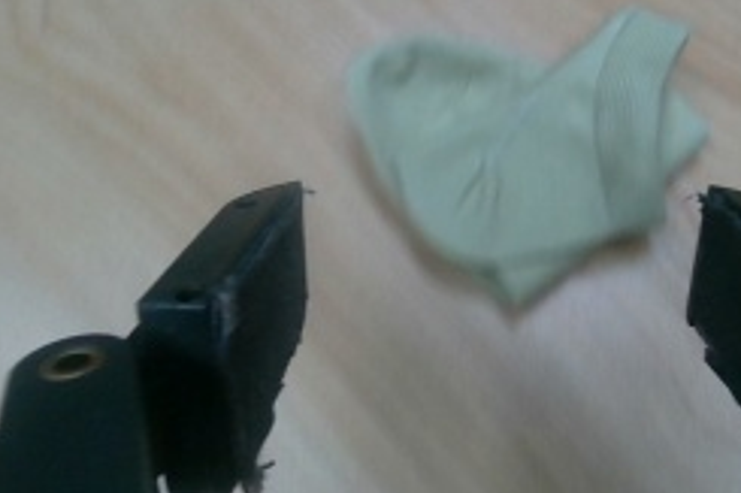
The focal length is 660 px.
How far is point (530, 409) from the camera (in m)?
0.170
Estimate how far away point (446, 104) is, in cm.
19.9
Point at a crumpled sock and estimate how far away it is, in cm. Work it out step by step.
Position in the image: (533, 149)
Opposite edges: (388, 187), (702, 121)
Span in pixels = √((702 − 388)² + (187 − 121)²) = 321 px
True span ≈ 9.5 cm
Depth = focal length × true span / span in pixels = 660 × 9.5 / 321 = 19.5 cm
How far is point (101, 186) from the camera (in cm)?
20.3
